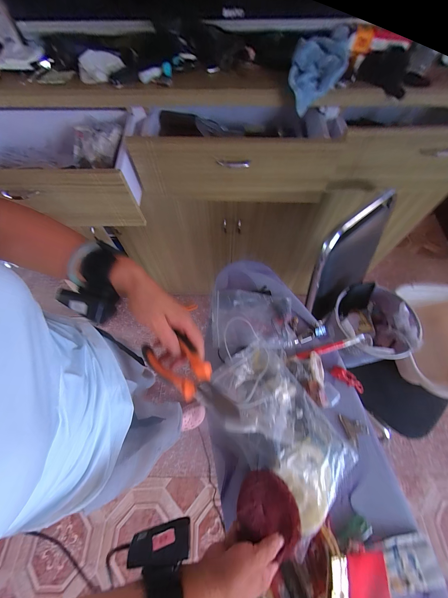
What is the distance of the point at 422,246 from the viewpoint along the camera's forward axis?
58.71 inches

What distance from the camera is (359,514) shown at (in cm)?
34.2

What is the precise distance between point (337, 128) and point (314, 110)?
10.5cm

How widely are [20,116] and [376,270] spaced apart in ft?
5.521

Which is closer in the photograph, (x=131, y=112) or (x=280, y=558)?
(x=280, y=558)

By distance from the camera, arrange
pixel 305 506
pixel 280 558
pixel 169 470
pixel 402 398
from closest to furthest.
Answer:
1. pixel 280 558
2. pixel 305 506
3. pixel 402 398
4. pixel 169 470

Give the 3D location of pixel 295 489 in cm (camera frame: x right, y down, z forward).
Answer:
(10.7, 28.7, 32.4)

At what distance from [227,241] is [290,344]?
0.583m

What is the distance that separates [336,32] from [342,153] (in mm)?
242

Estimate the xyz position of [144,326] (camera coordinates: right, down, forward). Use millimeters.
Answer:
(-452, 163, 1252)

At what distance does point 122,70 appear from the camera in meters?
0.522

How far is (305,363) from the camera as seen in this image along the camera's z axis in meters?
0.436

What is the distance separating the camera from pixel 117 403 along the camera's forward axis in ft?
1.101

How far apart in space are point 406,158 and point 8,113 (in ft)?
3.354

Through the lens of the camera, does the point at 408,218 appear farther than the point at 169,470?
No

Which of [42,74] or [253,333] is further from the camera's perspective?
[42,74]

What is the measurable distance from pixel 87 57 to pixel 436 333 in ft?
4.207

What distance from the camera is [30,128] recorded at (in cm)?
59.9

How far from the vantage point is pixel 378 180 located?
0.593m

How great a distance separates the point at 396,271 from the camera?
1.402 metres

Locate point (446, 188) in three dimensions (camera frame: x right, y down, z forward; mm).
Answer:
(666, -330, 653)

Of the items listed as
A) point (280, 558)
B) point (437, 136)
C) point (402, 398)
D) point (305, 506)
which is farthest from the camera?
point (402, 398)

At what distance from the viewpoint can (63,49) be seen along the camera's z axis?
51.8 cm
